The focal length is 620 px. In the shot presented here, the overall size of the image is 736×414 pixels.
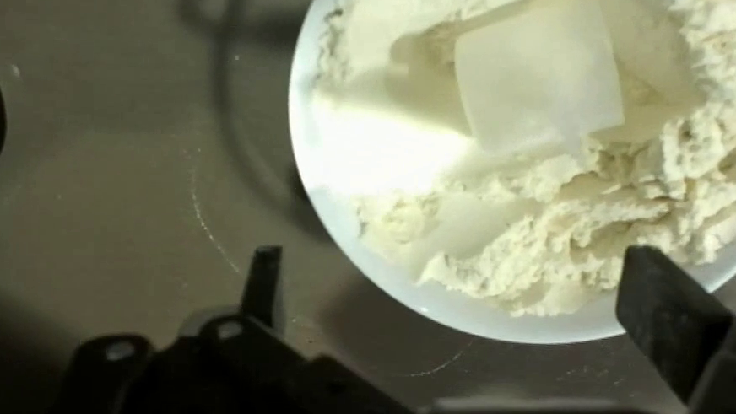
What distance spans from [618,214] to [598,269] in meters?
0.023

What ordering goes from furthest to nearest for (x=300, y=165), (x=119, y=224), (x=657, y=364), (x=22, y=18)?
(x=119, y=224), (x=22, y=18), (x=300, y=165), (x=657, y=364)

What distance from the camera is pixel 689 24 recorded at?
184mm

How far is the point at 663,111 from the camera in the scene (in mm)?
212

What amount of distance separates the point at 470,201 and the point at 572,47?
2.63 inches

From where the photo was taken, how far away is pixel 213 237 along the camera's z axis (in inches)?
12.91

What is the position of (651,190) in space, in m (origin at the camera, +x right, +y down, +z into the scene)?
(0.094, -0.006, 0.210)

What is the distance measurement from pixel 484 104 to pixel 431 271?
6.7cm

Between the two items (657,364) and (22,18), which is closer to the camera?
(657,364)

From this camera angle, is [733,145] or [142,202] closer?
[733,145]

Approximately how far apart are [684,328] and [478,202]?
0.110m

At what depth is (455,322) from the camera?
229 mm

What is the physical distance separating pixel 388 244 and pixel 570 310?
0.230ft

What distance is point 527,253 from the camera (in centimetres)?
23.3

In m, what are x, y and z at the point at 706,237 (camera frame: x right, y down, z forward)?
(0.108, 0.010, 0.204)

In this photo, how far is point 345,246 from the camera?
8.84 inches

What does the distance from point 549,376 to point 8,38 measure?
12.73 inches

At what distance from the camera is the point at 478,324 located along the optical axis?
228mm

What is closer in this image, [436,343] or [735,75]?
[735,75]

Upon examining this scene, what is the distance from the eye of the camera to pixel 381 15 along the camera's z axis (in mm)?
205

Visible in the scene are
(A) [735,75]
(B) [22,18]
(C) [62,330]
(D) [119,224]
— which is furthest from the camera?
(C) [62,330]

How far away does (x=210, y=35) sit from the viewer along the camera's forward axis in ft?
0.950

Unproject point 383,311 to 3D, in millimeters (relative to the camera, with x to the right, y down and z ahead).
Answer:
(8, 54, 320)
